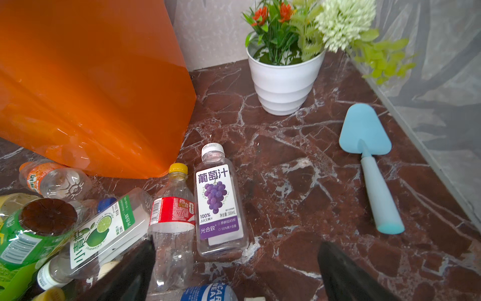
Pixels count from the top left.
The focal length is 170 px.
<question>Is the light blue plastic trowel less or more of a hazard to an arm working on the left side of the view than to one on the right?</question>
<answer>less</answer>
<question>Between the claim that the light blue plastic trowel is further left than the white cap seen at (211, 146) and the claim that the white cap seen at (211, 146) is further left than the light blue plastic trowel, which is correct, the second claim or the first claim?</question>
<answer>the second claim</answer>
